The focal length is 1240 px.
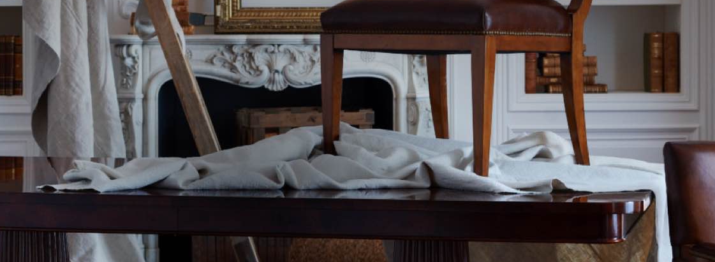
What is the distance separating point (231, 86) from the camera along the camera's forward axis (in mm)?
6100

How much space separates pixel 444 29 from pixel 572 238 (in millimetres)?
808

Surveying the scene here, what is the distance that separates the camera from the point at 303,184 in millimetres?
2454

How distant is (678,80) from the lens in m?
5.92

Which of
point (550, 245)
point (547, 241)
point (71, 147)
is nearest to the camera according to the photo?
point (547, 241)

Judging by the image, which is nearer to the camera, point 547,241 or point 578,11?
point 547,241

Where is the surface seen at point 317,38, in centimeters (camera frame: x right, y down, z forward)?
(-18, -42, 560)

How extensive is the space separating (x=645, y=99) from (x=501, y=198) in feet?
12.2

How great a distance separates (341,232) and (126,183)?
46 cm

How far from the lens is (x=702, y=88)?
5.84 meters

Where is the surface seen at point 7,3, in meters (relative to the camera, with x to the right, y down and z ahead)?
(-1.62, -0.59, 5.66)

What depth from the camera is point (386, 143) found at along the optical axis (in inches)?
116

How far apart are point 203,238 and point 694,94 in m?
2.37

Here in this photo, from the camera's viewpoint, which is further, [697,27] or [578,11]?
[697,27]

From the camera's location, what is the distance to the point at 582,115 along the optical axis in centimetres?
307

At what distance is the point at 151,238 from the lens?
5654mm

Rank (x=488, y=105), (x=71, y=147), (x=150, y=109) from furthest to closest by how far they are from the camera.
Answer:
(x=150, y=109)
(x=71, y=147)
(x=488, y=105)

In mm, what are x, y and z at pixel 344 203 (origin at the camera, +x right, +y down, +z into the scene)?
(-23, 129, 2221)

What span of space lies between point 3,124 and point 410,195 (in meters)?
3.74

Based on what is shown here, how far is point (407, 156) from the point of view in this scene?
8.93 ft

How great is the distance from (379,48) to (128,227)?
919 mm

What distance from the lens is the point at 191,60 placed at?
18.2ft

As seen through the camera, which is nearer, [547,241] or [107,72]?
[547,241]
